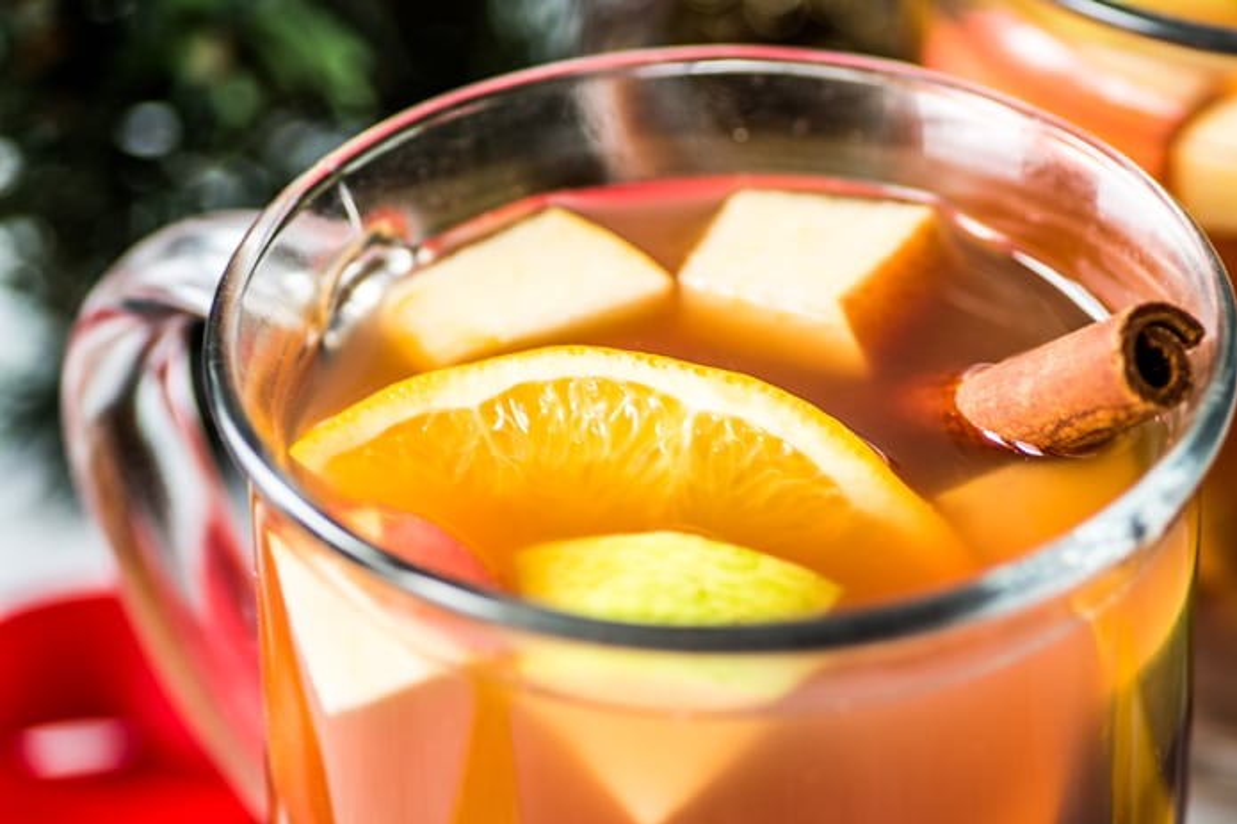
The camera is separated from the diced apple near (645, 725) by 300 mm.
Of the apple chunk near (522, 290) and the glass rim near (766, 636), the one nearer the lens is the glass rim.
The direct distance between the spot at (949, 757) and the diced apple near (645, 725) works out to 25 mm.
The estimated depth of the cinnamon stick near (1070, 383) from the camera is 323 mm.
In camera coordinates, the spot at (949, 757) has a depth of 306 mm.
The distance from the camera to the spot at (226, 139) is 476 mm.
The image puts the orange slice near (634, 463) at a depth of 323 mm.
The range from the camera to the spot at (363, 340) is 354 mm.
